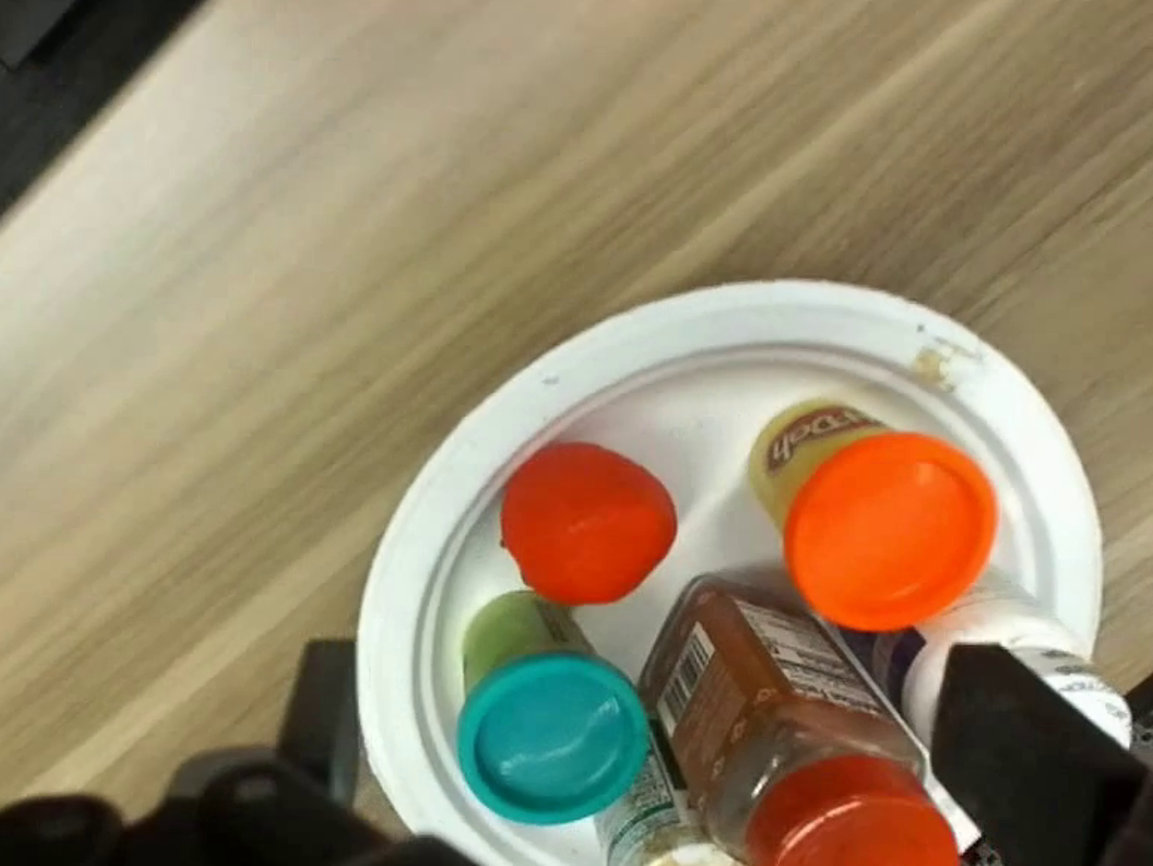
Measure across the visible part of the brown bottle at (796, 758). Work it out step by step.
Actual size ≈ 5.1 cm
Edges: (707, 831), (874, 696)
Size in pixels = √((874 − 707)² + (831 − 696)²) = 215 px
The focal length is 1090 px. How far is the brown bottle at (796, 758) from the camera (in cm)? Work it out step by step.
Depth = focal length × actual size ÷ size in pixels = 1090 × 5.1 ÷ 215 = 25.9 cm
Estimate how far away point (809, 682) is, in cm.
25.9
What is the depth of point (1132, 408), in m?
0.32
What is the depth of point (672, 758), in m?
0.30
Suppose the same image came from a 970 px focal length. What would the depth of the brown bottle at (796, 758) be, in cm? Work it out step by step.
Depth = focal length × actual size ÷ size in pixels = 970 × 5.1 ÷ 215 = 23.0 cm
